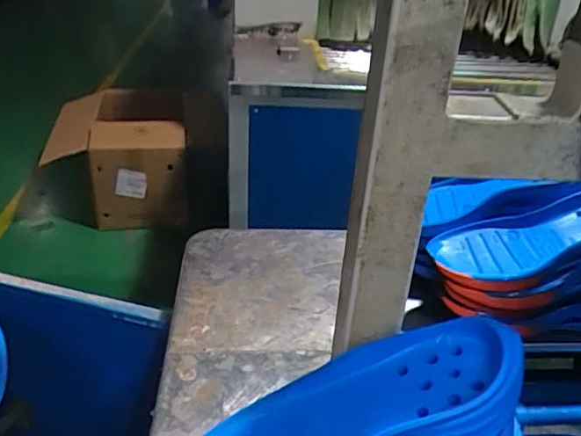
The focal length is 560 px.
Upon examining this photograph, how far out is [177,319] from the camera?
61.7 centimetres

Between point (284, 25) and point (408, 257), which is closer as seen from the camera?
point (408, 257)

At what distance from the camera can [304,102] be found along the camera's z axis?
1457 mm

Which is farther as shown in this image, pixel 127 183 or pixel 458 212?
pixel 127 183

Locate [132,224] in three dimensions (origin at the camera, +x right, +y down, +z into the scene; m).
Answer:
(-0.627, 0.026, 2.271)

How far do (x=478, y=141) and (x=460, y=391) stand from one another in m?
0.148

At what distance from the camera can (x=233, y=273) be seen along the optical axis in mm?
690

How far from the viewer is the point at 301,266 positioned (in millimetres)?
705

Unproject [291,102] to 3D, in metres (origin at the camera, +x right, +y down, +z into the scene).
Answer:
(0.003, -0.302, 1.474)

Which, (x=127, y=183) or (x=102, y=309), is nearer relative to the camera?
(x=102, y=309)

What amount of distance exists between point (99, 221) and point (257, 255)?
1702 mm

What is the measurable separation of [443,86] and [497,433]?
0.651 ft

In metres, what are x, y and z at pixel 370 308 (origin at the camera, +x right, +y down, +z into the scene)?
(0.055, 0.061, 0.382)

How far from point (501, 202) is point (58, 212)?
212.7cm

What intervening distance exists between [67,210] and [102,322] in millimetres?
1787

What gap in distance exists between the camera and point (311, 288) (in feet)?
2.188

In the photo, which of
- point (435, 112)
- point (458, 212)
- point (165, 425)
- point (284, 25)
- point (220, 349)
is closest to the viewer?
point (435, 112)

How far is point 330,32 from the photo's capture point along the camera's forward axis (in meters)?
2.253

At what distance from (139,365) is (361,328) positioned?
461 mm

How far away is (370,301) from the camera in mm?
379

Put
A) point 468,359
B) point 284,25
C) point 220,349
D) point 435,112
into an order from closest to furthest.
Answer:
point 435,112 < point 468,359 < point 220,349 < point 284,25

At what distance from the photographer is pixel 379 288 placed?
372 mm

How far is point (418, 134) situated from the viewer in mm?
316
